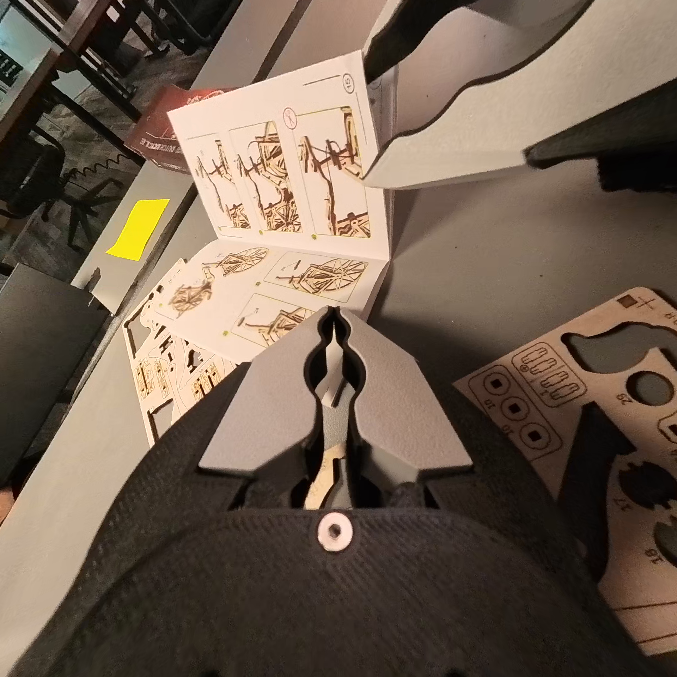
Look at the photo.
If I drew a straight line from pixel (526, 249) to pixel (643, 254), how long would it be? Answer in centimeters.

3.9 cm

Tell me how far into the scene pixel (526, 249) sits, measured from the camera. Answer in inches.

5.1 in

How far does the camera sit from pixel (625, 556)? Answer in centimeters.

8.8 cm

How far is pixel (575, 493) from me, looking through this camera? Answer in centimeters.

9.7 cm

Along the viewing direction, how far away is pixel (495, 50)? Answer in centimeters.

17.3 cm

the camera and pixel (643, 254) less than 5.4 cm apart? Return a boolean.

false

